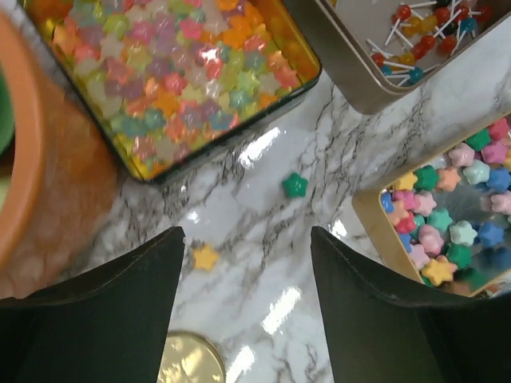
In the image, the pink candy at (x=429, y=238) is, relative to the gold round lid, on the right.
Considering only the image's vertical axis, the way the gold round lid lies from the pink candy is down.
